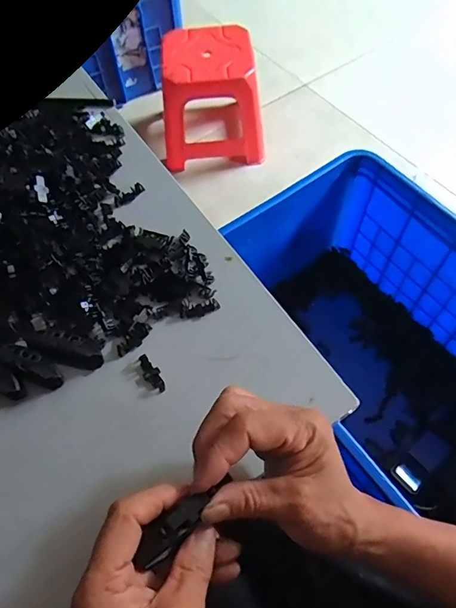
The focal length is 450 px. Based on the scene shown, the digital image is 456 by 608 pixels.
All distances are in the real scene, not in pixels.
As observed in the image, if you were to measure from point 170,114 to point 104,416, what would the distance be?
991mm

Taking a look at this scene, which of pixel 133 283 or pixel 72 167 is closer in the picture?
pixel 133 283

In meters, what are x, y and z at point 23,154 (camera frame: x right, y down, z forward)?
(-0.200, -0.146, 0.444)

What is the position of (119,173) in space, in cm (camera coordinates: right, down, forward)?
(-11.7, -14.0, 48.7)

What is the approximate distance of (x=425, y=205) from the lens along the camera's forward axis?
808mm

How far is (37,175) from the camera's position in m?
0.43

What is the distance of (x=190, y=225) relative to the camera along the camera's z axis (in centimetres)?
45.0

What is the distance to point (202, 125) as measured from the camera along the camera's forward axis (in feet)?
4.54

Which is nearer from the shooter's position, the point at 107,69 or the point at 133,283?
the point at 133,283

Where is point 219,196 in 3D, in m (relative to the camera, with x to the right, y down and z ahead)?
(-0.025, -0.310, 1.308)

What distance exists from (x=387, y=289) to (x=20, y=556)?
879 mm

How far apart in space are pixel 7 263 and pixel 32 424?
141mm

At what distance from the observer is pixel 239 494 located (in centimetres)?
25.7

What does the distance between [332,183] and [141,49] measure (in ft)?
2.85

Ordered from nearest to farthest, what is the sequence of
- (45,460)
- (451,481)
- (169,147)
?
(45,460) → (451,481) → (169,147)

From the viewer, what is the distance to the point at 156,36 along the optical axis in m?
1.35

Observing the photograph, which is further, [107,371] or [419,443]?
[419,443]

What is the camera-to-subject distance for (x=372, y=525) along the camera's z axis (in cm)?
26.9

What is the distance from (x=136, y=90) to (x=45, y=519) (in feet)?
4.67

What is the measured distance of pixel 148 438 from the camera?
1.158ft

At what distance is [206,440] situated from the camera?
0.885ft

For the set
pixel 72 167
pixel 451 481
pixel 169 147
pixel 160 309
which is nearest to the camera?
pixel 160 309

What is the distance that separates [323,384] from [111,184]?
0.979 feet
